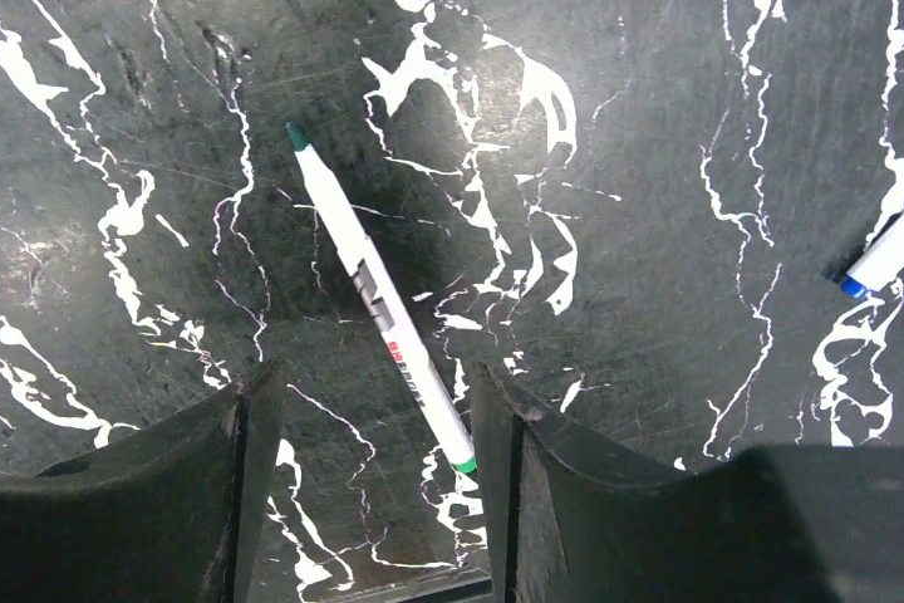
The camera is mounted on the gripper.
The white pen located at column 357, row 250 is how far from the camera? Roughly 0.151 m.
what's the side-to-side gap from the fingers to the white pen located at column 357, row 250 Left: 0.005 m.
